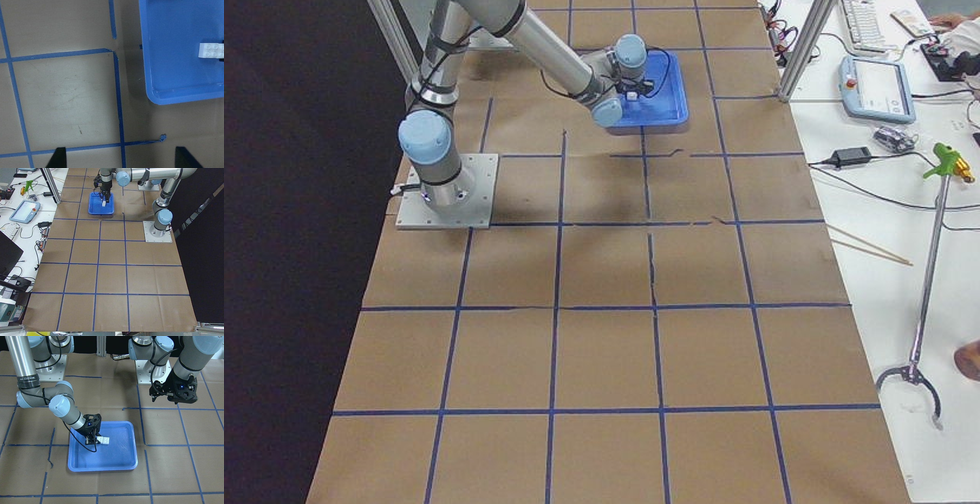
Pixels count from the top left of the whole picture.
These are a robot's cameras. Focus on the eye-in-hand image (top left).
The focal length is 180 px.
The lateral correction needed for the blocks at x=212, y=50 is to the right.
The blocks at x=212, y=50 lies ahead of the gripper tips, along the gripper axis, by 24.3 cm.
